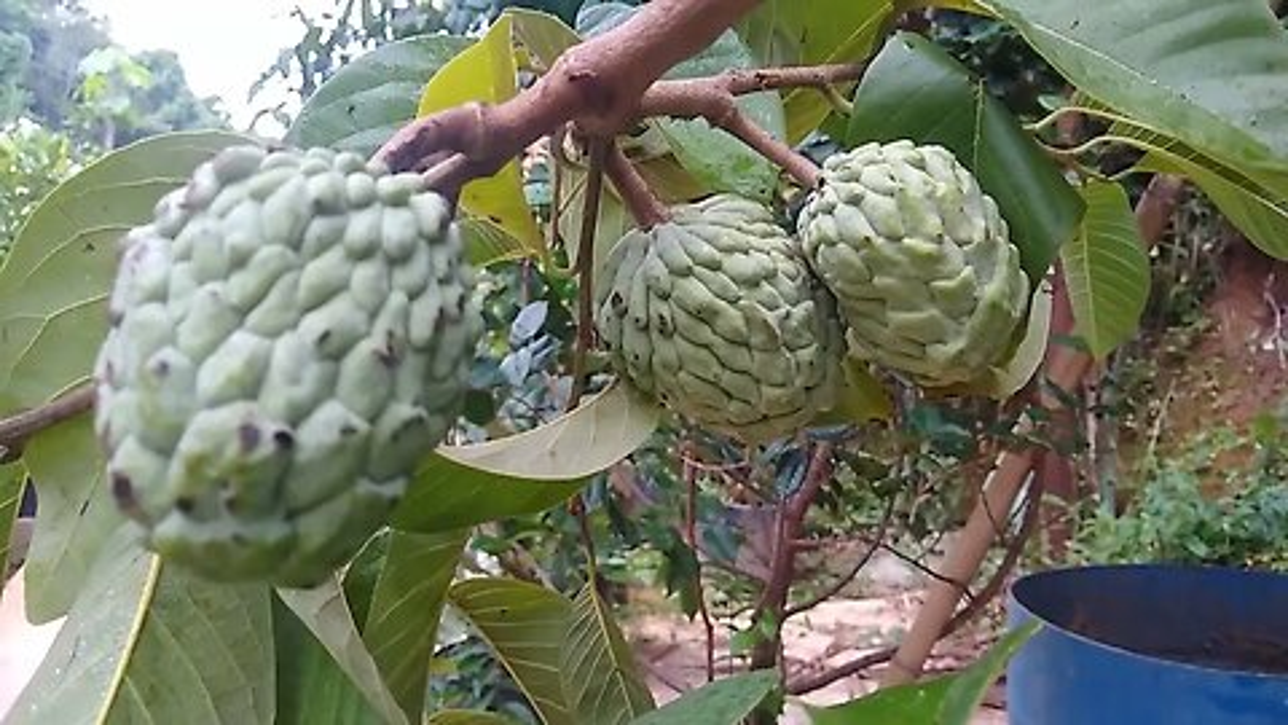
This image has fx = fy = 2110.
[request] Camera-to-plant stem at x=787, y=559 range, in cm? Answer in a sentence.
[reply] The camera sees the plant stem at x=787, y=559 at a depth of 124.5 cm.
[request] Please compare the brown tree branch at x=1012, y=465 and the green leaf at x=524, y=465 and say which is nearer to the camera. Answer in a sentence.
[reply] The nearer to the camera, of the brown tree branch at x=1012, y=465 and the green leaf at x=524, y=465, is the green leaf.
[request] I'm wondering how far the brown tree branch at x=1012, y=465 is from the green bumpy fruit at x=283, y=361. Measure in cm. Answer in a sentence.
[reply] From the green bumpy fruit at x=283, y=361 to the brown tree branch at x=1012, y=465 it is 110.6 cm.
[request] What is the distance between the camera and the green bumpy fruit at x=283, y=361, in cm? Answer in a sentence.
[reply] The range from the camera to the green bumpy fruit at x=283, y=361 is 40.5 cm.
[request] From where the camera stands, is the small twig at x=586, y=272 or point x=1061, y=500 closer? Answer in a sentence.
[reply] The small twig at x=586, y=272 and point x=1061, y=500 differ in depth, and the closer of them is the small twig at x=586, y=272.
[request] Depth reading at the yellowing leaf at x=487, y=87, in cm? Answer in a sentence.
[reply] The yellowing leaf at x=487, y=87 appears at a camera distance of 54.4 cm.
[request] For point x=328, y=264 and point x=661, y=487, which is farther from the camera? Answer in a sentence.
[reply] Depth comparison of point x=328, y=264 and point x=661, y=487: the farther is point x=661, y=487.
